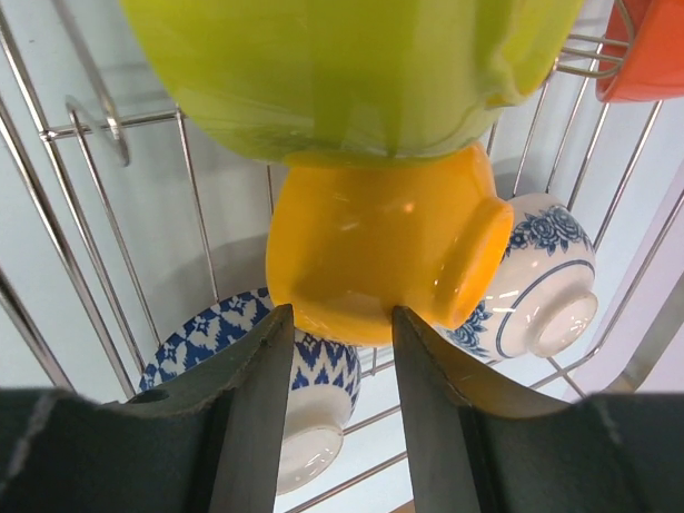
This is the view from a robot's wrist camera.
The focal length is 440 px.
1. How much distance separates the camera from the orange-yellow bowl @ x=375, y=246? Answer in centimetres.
14.4 centimetres
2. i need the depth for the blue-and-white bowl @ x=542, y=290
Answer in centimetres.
24.8 centimetres
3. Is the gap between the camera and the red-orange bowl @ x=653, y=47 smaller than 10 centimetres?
no
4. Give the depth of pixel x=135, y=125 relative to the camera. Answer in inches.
6.6 inches
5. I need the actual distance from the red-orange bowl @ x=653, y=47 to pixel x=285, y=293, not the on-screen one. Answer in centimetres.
14.4 centimetres
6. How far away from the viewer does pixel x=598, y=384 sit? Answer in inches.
19.4 inches
